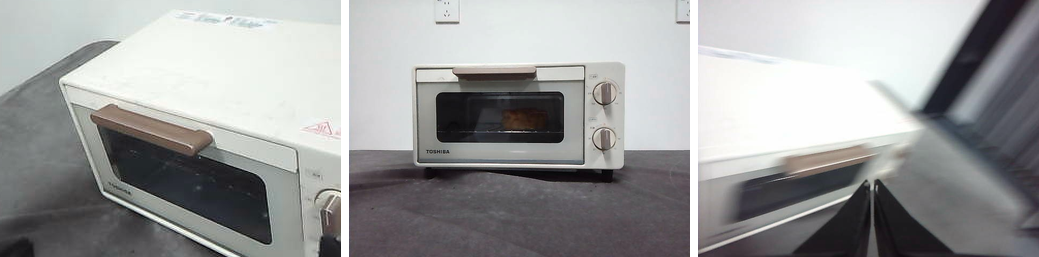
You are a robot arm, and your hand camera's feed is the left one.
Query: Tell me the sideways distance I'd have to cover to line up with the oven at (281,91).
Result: The side-to-side move that centers the gripper on the oven at (281,91) is 9.1 cm to the right.
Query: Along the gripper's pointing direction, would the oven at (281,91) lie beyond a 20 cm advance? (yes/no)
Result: yes
